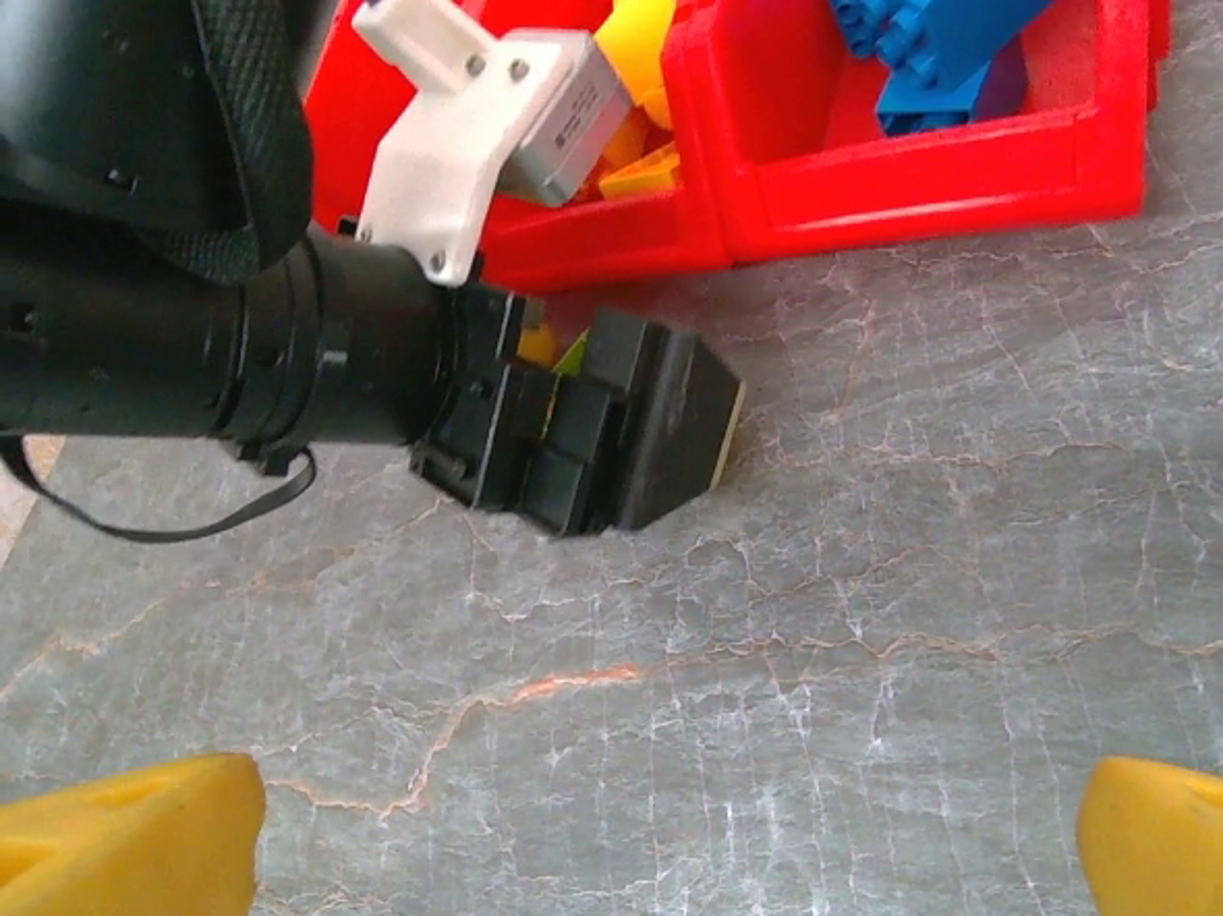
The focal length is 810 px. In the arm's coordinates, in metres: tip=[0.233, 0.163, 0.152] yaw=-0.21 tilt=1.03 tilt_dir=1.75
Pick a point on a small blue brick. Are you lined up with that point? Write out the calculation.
Small blue brick: at (933, 40)
Spot straight below the gripper: (974, 843)
Error right in the image ~ 0.038 m, after correcting for the viewing angle (in raw pixels, the point is left of the landing spot)
Error up in the image ~ 0.207 m
Image right, in the arm's axes = (cos(yaw), sin(yaw)) = (cos(-0.21), sin(-0.21)) = (0.978, -0.208)
Image up, in the arm's axes = (-sin(yaw), cos(yaw)) = (0.208, 0.978)
Move = error right * image right + error up * image up = 0.038 * (0.978, -0.208) + 0.207 * (0.208, 0.978) = (0.080, 0.195) m
Target = tip + move = (0.233, 0.163) + (0.080, 0.195) = (0.313, 0.358) m
Distance to move = sqrt(0.080**2 + 0.195**2) = 0.211 m
Lined up (within 0.02 m)? 0.211 >= 0.02, so no
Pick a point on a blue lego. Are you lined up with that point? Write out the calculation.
Blue lego: at (908, 108)
Spot straight below the gripper: (974, 843)
Error right in the image ~ 0.025 m, after correcting for the viewing angle (in raw pixels, the point is left of the landing spot)
Error up in the image ~ 0.204 m
Image right, in the arm's axes = (cos(yaw), sin(yaw)) = (cos(-0.21), sin(-0.21)) = (0.978, -0.208)
Image up, in the arm's axes = (-sin(yaw), cos(yaw)) = (0.208, 0.978)
Move = error right * image right + error up * image up = 0.025 * (0.978, -0.208) + 0.204 * (0.208, 0.978) = (0.067, 0.194) m
Target = tip + move = (0.233, 0.163) + (0.067, 0.194) = (0.300, 0.357) m
Distance to move = sqrt(0.067**2 + 0.194**2) = 0.205 m
Lined up (within 0.02 m)? 0.205 >= 0.02, so no
